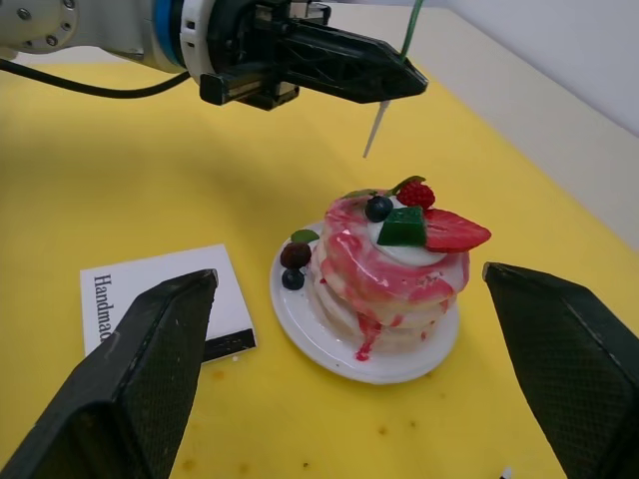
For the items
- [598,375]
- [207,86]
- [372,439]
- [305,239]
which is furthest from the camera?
[305,239]

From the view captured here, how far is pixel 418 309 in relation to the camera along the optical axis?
0.635 ft

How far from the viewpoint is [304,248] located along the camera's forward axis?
0.236m

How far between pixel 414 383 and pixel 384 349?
33 mm

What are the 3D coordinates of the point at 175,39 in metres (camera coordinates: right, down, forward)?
(-0.077, -0.106, 0.203)

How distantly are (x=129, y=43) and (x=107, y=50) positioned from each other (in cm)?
1.6

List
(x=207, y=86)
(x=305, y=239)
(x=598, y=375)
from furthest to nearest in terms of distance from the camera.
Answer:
(x=305, y=239)
(x=207, y=86)
(x=598, y=375)

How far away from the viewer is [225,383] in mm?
204

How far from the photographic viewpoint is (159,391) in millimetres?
67

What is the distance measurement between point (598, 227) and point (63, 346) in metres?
0.449

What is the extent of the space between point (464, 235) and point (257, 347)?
12.8 centimetres

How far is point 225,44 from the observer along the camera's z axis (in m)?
0.188

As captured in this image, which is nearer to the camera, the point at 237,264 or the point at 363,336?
the point at 363,336

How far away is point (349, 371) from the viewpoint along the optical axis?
0.206m

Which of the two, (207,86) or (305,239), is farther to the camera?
(305,239)

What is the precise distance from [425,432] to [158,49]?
10.02 inches

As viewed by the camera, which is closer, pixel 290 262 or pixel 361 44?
pixel 361 44

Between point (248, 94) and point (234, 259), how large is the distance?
0.110m

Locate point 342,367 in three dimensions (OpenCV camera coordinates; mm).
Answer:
(11, 67, 207)

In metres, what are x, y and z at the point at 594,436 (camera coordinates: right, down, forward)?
(0.045, 0.032, 0.064)

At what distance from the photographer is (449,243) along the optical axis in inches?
7.45

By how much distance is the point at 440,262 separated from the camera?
0.196 meters

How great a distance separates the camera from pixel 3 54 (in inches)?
8.74
